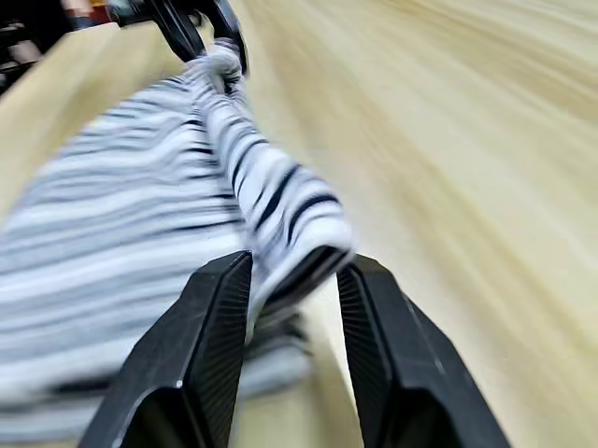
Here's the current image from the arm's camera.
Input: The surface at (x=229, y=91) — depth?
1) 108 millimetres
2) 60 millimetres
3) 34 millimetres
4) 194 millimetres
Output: 4
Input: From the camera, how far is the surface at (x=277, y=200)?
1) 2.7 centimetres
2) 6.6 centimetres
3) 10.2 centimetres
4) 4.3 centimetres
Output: 3
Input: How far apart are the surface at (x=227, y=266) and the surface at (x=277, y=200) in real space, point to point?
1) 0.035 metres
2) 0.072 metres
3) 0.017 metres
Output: 1
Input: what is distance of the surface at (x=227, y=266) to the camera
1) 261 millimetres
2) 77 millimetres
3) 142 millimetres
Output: 2
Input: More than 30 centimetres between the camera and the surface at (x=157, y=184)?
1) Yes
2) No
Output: 2
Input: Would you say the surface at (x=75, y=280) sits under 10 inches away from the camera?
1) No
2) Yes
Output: 2
